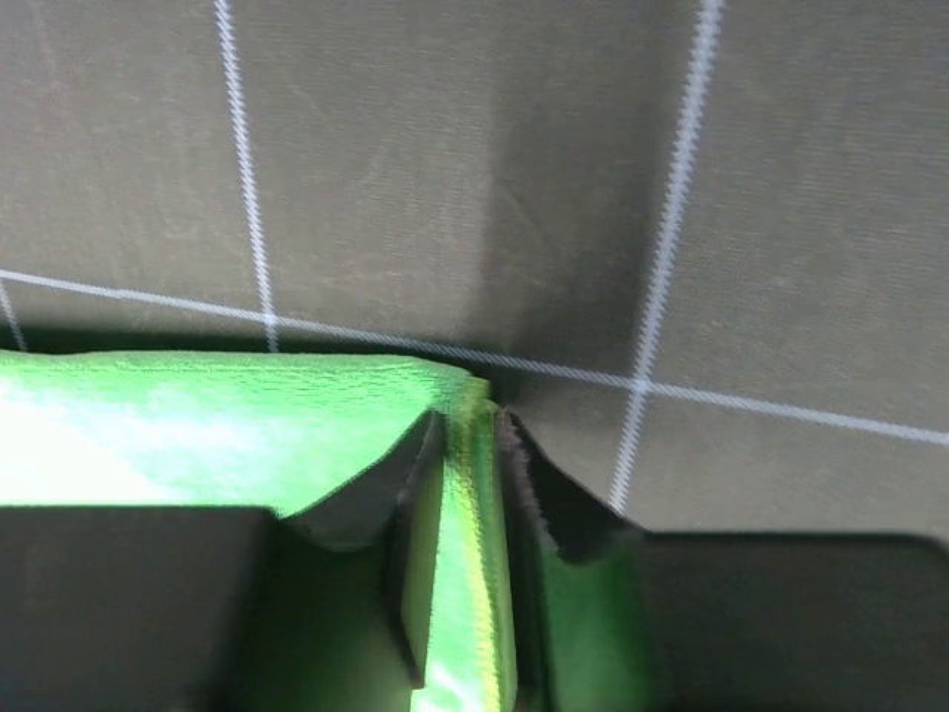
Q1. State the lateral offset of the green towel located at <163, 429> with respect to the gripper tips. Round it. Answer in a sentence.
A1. In the left-right direction, the green towel located at <163, 429> is displaced from the claw by 10 centimetres to the left.

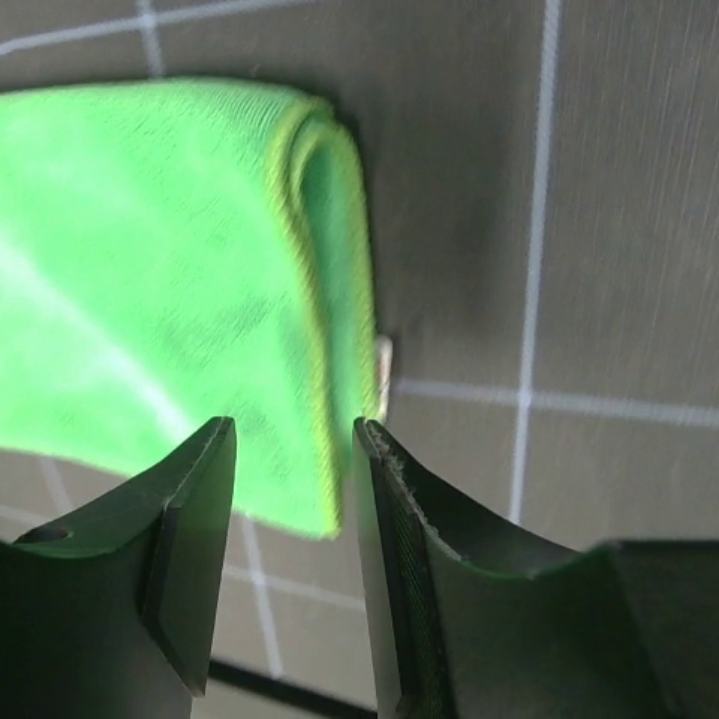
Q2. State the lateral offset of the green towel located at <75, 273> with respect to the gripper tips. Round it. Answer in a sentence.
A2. In the left-right direction, the green towel located at <75, 273> is displaced from the claw by 7 centimetres to the left.

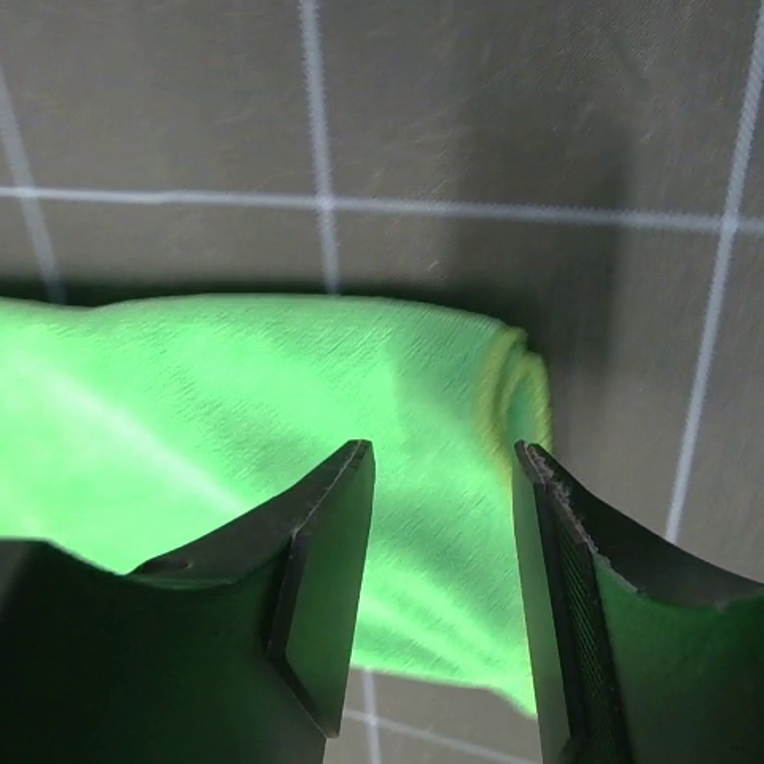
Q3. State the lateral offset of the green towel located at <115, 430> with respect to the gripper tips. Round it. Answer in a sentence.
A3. In the left-right direction, the green towel located at <115, 430> is displaced from the claw by 11 centimetres to the left.

